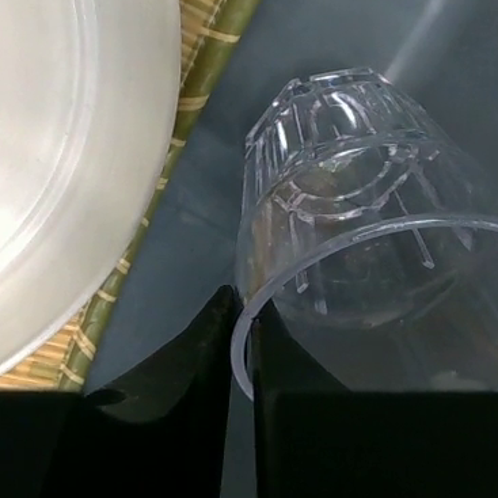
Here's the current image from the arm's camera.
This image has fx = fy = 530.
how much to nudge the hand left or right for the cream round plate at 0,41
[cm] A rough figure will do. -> Around 6 cm to the left.
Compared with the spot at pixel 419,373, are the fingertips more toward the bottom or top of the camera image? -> The fingertips are nearer the top of the camera image than the spot at pixel 419,373.
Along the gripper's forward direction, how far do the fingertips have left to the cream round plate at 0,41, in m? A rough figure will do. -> About 0.04 m.
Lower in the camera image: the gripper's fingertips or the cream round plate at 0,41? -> In the camera image, the gripper's fingertips appear lower than the cream round plate at 0,41.
